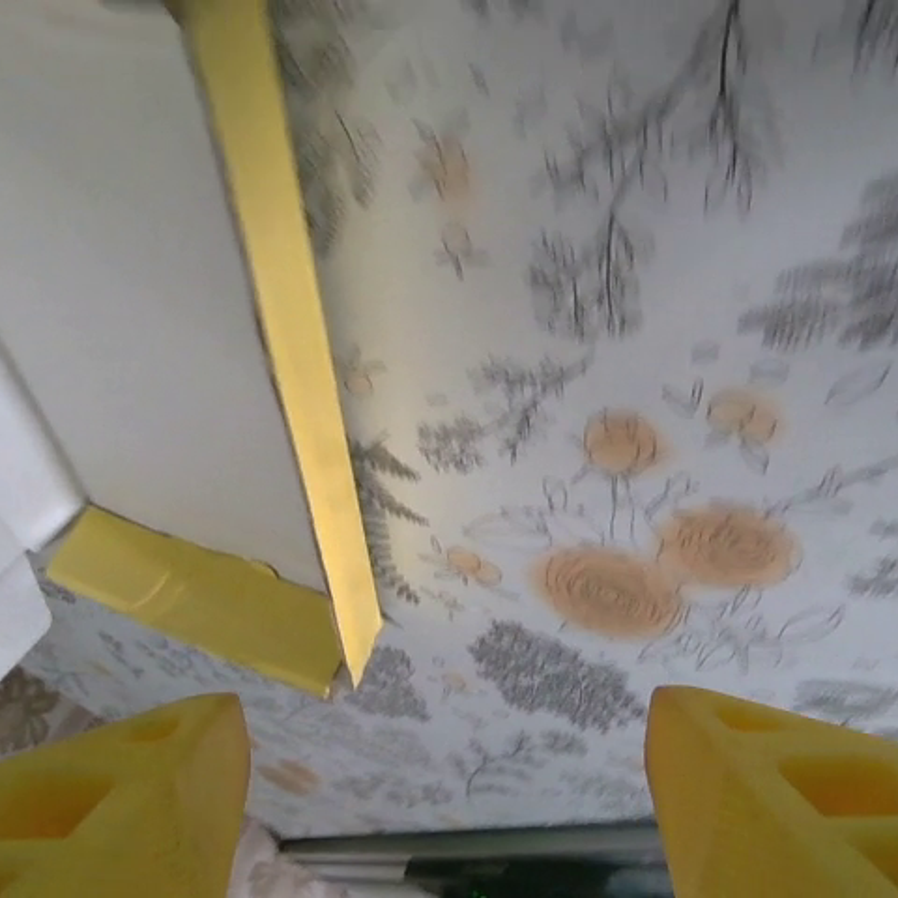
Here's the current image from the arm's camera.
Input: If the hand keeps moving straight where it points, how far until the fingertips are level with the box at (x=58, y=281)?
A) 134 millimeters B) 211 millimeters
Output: A) 134 millimeters
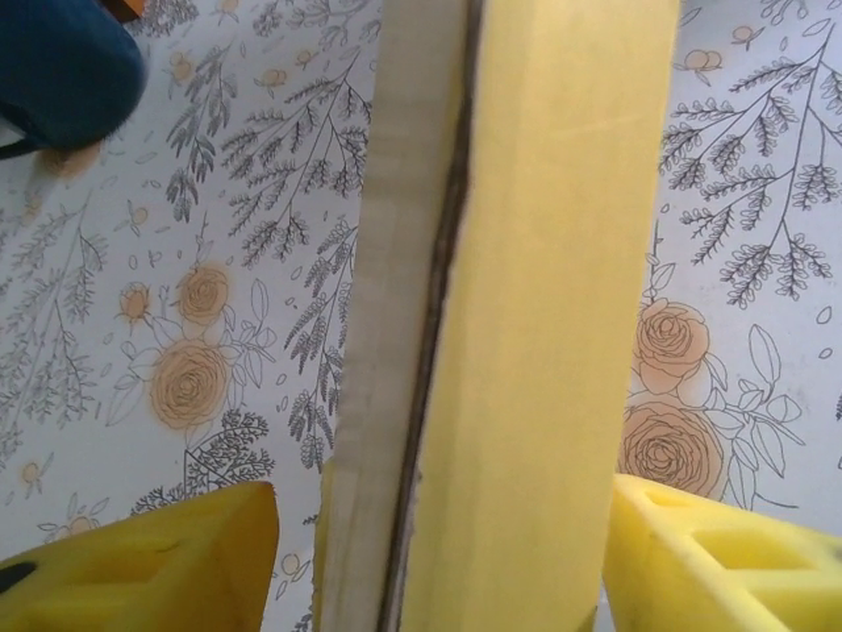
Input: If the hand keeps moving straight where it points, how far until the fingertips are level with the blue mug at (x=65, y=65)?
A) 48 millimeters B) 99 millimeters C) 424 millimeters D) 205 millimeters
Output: D) 205 millimeters
